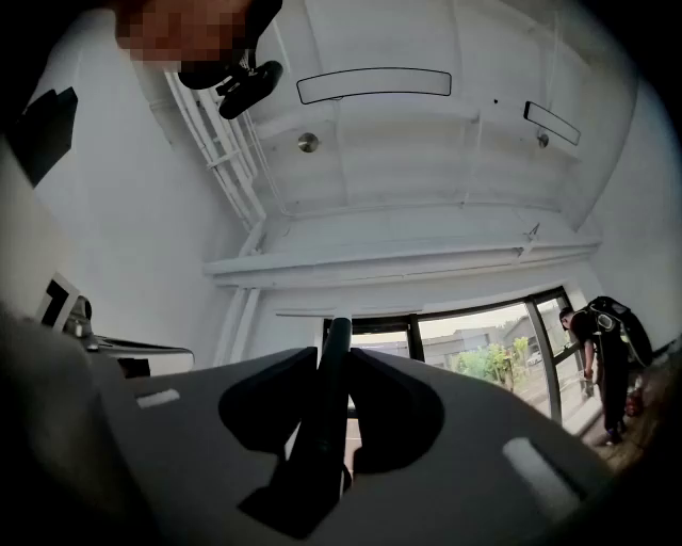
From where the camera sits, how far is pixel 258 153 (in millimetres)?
1445

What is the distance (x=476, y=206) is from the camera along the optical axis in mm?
1716

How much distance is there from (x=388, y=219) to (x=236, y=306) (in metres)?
1.938

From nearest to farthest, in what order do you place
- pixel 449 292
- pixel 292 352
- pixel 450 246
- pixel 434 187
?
pixel 292 352, pixel 450 246, pixel 449 292, pixel 434 187

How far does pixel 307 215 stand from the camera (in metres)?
2.132

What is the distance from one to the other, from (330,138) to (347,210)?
886mm

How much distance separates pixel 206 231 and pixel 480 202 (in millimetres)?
3409

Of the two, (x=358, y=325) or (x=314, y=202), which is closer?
(x=358, y=325)

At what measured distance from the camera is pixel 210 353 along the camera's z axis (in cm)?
127.9

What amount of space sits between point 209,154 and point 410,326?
101.66 inches

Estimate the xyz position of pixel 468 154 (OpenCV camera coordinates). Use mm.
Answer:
(1513, -1353, 1334)

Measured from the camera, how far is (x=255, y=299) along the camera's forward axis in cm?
149.6

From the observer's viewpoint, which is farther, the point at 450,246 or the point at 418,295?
the point at 418,295

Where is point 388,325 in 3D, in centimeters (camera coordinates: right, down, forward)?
(50.7, 58.0, 156.7)

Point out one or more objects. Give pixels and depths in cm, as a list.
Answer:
- dark handle (328, 383): 8.4 cm

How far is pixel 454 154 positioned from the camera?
138.1 centimetres

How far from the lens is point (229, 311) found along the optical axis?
1.399 m

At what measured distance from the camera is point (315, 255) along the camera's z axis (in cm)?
119.9
